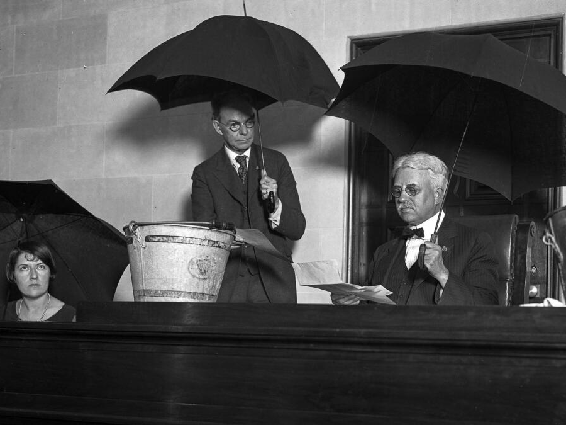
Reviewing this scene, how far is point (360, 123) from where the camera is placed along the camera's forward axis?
3.76 metres

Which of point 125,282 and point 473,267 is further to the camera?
point 125,282

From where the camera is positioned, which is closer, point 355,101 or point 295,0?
point 355,101

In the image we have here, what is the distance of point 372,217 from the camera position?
15.4ft

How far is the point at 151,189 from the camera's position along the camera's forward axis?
521 centimetres

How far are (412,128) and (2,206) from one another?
6.15ft

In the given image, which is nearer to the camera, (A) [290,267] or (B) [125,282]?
(A) [290,267]

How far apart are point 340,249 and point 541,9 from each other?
1565mm

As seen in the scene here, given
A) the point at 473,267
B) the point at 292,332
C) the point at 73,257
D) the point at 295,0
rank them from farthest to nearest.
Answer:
the point at 295,0 → the point at 73,257 → the point at 473,267 → the point at 292,332

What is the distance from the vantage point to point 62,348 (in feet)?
8.38

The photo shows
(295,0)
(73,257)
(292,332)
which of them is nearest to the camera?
(292,332)

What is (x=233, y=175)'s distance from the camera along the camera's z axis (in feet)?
12.8

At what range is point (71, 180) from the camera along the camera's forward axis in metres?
5.46

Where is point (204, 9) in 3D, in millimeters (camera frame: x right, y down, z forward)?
(-450, -1164, 5190)

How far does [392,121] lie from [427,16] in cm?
105

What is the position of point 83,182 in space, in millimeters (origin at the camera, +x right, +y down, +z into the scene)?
(-1194, -181, 5430)

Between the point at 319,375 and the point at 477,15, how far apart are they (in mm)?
2807

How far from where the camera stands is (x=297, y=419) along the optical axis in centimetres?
222

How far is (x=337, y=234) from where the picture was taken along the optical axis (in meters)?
4.70

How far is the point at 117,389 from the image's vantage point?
245cm

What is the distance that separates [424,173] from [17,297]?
2.16 m

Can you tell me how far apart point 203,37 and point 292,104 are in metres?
1.20

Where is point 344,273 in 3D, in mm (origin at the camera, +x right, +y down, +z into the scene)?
(321, 316, 4651)
